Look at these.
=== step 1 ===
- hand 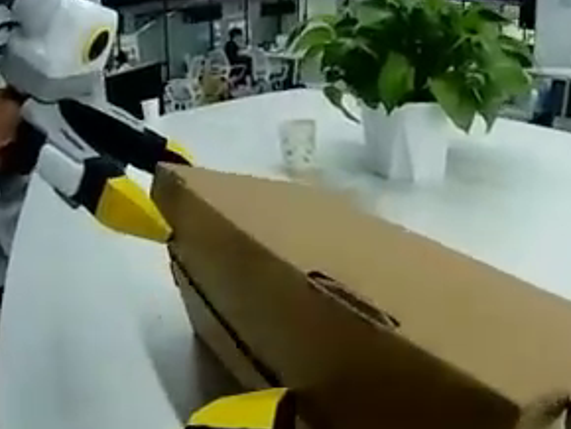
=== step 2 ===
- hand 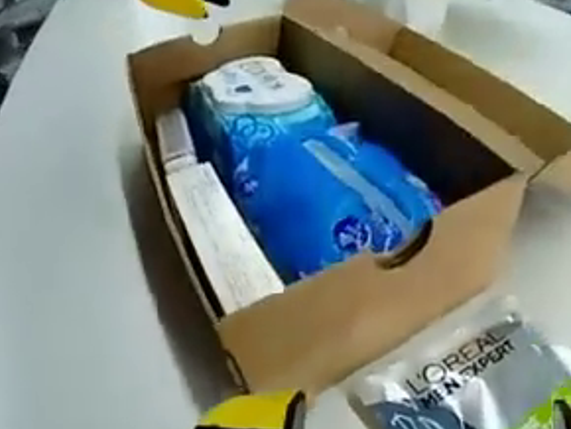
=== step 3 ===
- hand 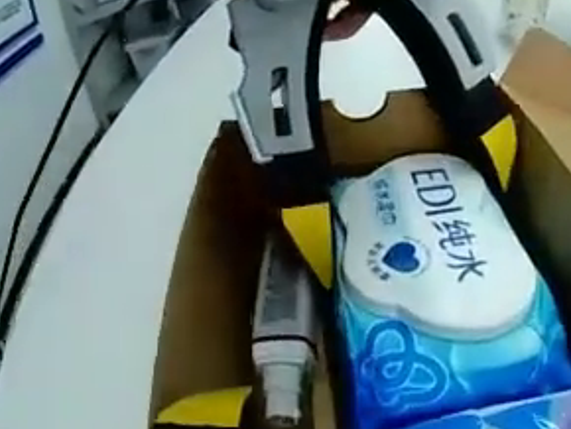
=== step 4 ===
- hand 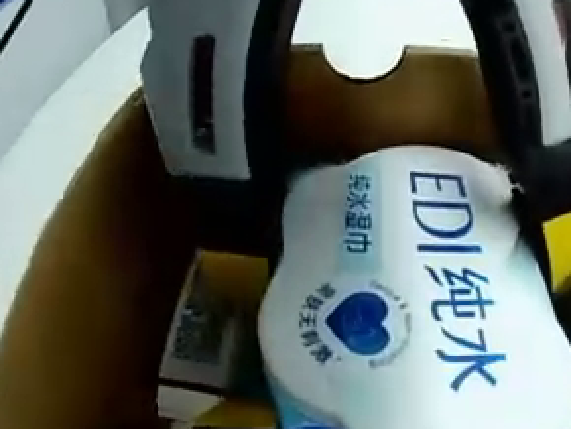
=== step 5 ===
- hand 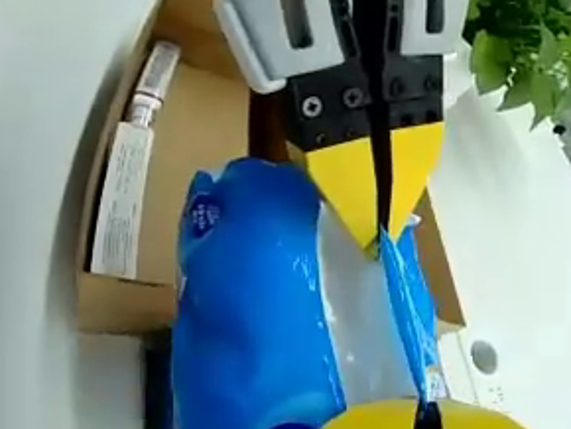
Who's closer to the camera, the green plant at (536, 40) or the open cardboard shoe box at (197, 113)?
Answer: The open cardboard shoe box.
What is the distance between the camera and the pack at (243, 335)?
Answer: 11.9 cm.
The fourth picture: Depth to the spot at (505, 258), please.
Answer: 9.9 cm.
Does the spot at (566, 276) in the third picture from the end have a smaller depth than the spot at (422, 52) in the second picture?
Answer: Yes.
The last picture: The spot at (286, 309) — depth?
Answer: 12.1 cm.
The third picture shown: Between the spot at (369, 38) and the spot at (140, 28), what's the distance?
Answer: 246.0 cm.
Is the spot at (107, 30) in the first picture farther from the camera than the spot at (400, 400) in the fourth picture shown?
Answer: Yes.
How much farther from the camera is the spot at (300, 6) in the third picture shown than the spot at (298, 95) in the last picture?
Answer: 3.4 cm.
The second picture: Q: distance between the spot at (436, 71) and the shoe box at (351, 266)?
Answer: 32.4 cm.
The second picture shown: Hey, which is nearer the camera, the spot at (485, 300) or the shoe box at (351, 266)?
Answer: The shoe box at (351, 266).
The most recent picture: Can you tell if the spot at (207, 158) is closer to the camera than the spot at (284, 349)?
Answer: No.
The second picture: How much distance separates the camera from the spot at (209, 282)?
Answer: 17.6 cm.
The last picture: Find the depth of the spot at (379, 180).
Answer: 13.4 cm.
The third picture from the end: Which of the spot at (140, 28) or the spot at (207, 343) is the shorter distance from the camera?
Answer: The spot at (207, 343).
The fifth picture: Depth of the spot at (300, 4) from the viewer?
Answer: 10.1 cm.
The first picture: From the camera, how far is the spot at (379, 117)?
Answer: 61.2 cm.
